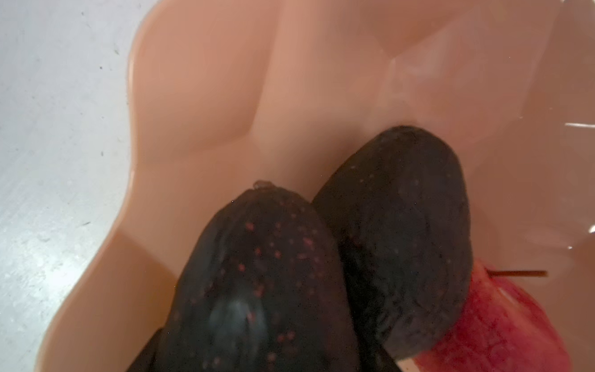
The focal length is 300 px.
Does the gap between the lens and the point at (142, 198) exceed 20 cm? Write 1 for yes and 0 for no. 0
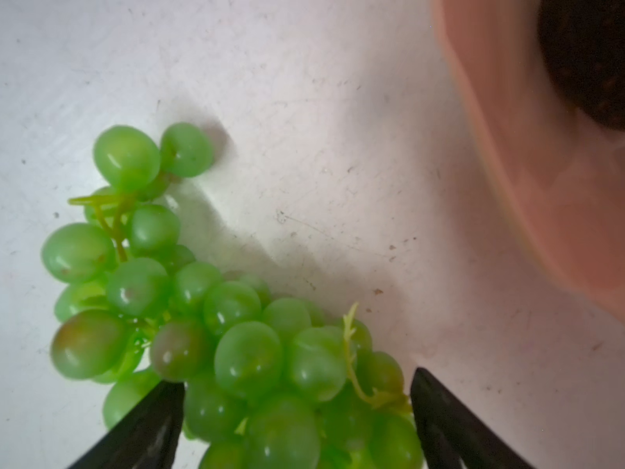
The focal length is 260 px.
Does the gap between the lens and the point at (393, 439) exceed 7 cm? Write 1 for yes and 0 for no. 1
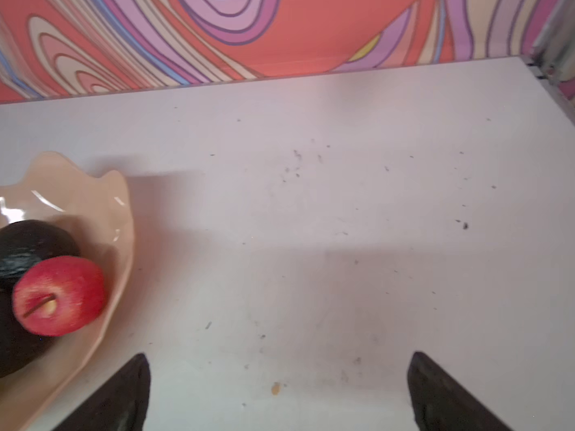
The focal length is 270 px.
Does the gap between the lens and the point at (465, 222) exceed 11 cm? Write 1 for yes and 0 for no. 1
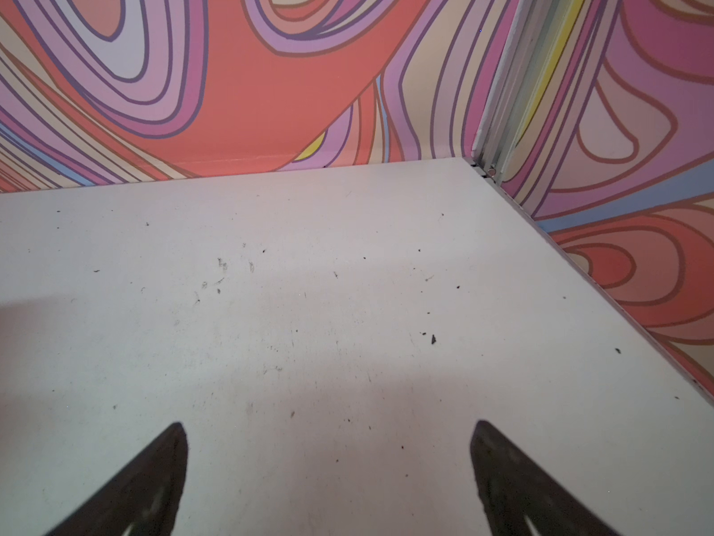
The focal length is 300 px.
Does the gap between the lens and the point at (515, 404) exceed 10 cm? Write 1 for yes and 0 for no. 1
